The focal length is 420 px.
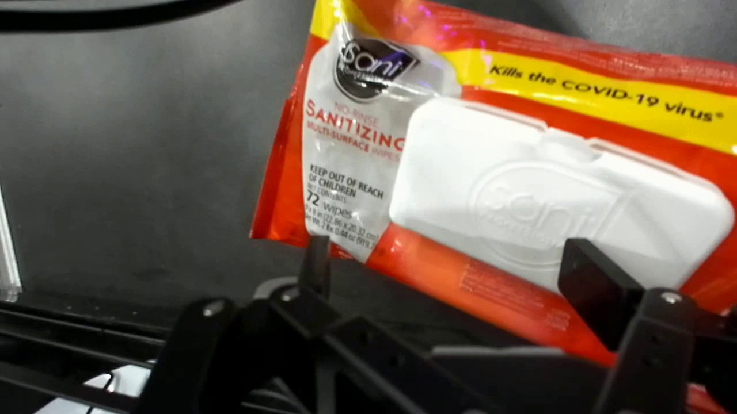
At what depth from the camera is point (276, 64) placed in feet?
0.866

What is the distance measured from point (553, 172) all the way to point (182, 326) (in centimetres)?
12.6

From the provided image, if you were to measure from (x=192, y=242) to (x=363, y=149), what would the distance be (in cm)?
18.6

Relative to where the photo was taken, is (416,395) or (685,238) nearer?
(416,395)

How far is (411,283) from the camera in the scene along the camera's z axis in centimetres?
19.5

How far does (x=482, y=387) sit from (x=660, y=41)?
0.189 meters

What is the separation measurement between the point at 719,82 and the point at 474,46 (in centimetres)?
8.4

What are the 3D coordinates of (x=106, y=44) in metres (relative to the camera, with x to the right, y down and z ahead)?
(-0.195, -0.121, 0.311)

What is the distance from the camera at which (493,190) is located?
0.159 metres

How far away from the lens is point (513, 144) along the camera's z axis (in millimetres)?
152

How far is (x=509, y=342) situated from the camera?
9.48 inches

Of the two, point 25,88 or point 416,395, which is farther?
point 25,88

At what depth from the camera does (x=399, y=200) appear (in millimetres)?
177

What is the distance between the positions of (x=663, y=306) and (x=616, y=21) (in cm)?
14.5

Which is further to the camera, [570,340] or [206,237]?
[206,237]

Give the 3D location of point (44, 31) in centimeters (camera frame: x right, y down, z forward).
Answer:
(-25.5, -13.9, 33.1)

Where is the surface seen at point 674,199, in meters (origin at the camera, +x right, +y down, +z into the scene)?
(0.100, -0.003, 0.139)

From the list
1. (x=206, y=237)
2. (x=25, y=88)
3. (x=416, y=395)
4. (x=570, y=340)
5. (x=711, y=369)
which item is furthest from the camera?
(x=25, y=88)

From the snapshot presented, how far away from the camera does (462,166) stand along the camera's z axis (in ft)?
0.528

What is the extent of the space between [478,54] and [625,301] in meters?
0.104

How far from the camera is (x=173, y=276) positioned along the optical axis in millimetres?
324

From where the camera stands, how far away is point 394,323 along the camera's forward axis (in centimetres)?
26.4

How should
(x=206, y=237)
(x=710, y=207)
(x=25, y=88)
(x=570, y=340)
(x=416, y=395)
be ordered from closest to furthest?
1. (x=416, y=395)
2. (x=710, y=207)
3. (x=570, y=340)
4. (x=206, y=237)
5. (x=25, y=88)
